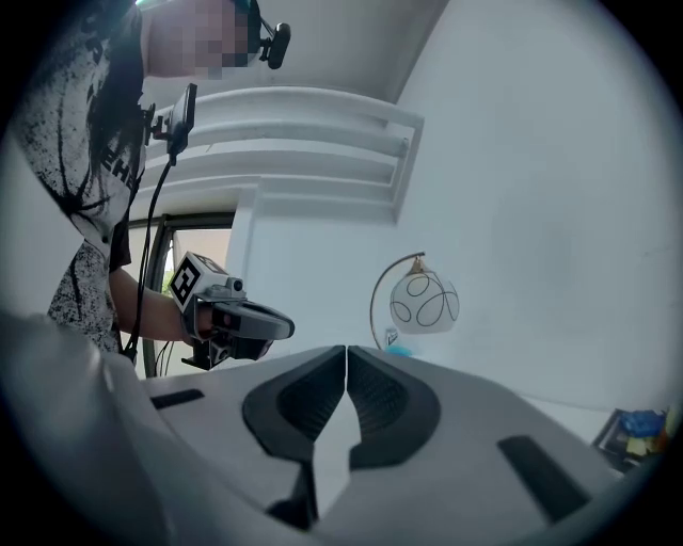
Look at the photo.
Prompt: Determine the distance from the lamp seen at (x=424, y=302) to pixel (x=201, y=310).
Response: 13.1 inches

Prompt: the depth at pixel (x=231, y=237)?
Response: 30.9 inches

